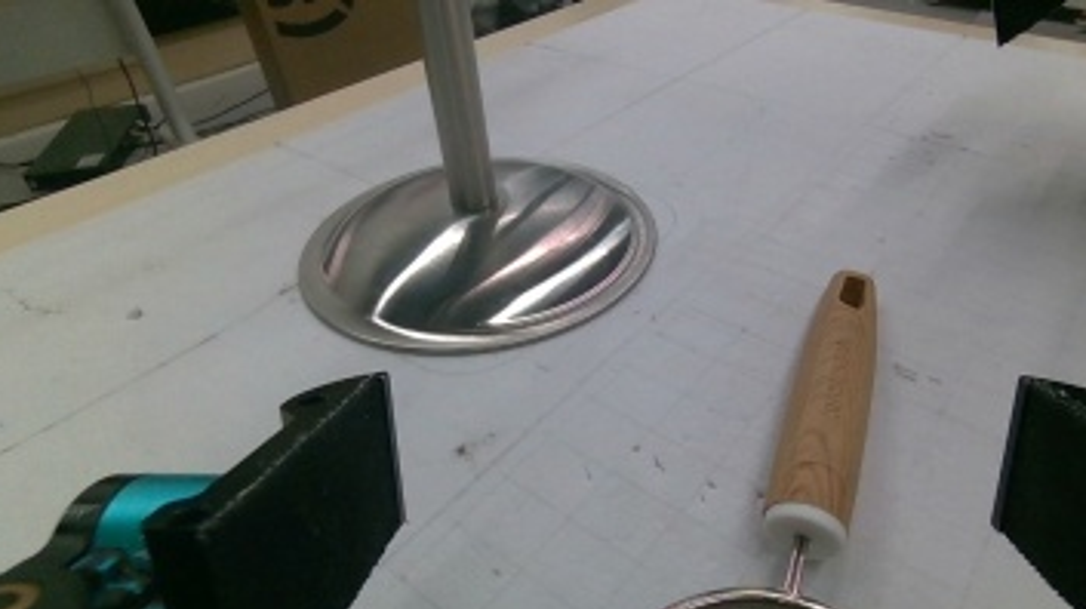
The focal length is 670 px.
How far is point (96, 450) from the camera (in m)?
0.203
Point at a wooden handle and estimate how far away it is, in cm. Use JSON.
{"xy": [829, 407], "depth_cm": 18.8}
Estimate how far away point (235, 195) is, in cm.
32.2
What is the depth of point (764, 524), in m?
0.168
